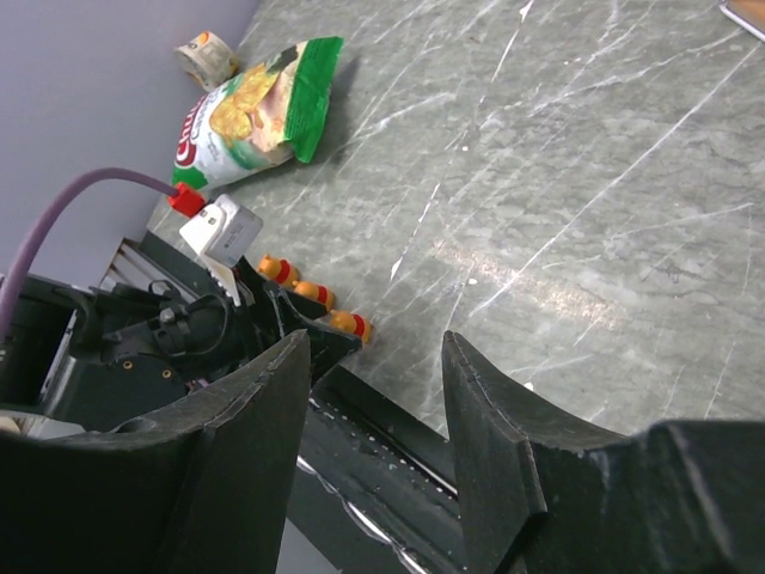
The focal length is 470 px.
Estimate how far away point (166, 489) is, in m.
0.056
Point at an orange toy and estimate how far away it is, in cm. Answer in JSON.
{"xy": [354, 323], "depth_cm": 45.1}
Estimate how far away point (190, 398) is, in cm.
8.9
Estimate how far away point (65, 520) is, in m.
0.044
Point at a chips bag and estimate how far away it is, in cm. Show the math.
Pixel: (258, 120)
Edge pixels: (246, 71), (272, 166)
Size in the image = √((272 - 246)² + (166 - 71)²) = 98 px
Physical size ≈ 12.3 cm
Depth = focal length · physical size / size in the image = 470 · 12.3 / 98 = 59.0 cm
